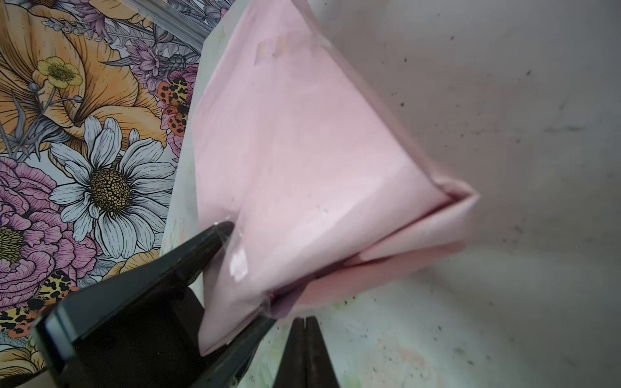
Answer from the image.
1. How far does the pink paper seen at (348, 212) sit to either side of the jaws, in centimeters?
right by 1.2
